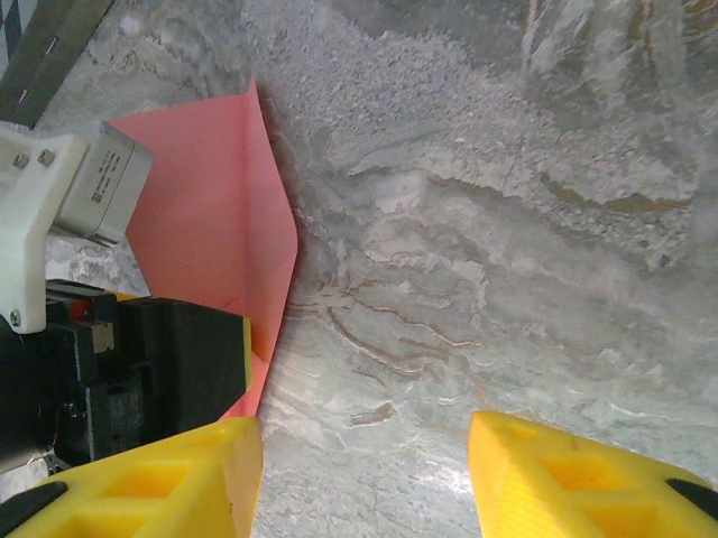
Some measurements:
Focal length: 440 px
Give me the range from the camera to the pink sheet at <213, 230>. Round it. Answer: around 23 cm
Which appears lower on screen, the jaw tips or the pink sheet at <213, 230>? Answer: the jaw tips
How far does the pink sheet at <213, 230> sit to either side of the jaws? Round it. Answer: left by 8 cm
